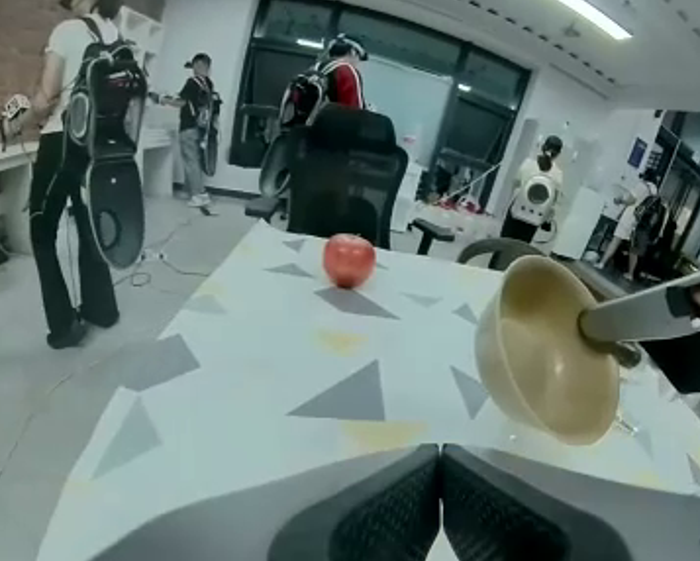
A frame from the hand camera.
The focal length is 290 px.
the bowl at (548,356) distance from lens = 0.168 meters
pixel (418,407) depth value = 0.259 meters
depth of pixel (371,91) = 3.358 meters
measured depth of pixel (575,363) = 0.157 meters
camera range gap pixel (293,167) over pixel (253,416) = 0.958 meters
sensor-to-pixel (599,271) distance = 2.959 meters
